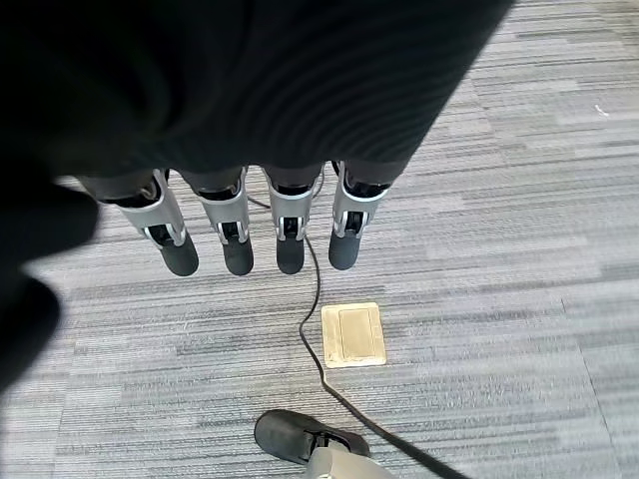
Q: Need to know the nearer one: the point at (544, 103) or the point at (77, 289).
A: The point at (77, 289)
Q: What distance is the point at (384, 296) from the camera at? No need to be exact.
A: 656 millimeters
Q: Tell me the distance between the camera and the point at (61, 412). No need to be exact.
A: 635 millimeters
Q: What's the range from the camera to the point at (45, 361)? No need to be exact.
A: 668 millimeters
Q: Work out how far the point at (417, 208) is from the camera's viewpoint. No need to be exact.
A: 726 millimeters
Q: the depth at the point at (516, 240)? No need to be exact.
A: 684 millimeters
